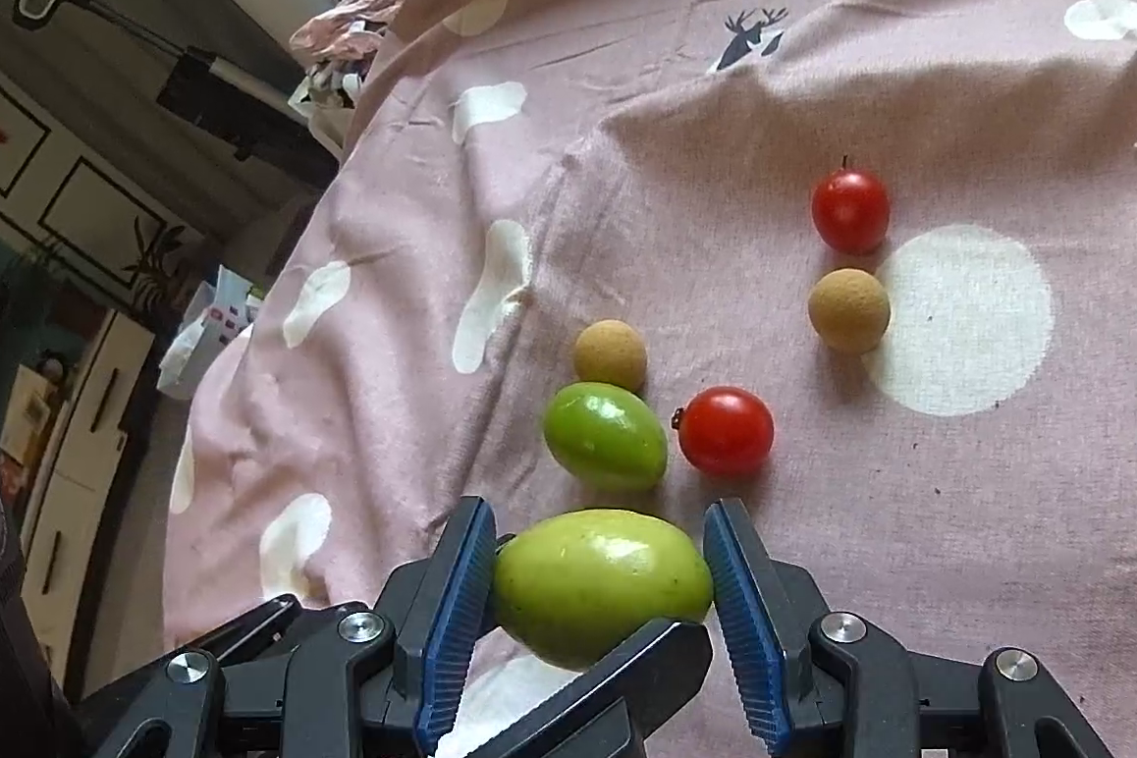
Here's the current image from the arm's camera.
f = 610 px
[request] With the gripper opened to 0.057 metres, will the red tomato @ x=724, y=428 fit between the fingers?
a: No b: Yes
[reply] b: Yes
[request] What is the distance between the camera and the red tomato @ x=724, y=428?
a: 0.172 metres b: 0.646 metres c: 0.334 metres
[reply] a: 0.172 metres
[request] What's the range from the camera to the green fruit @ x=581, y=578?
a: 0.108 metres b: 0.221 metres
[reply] a: 0.108 metres
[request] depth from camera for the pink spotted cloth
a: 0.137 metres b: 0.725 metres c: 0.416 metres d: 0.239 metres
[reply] a: 0.137 metres
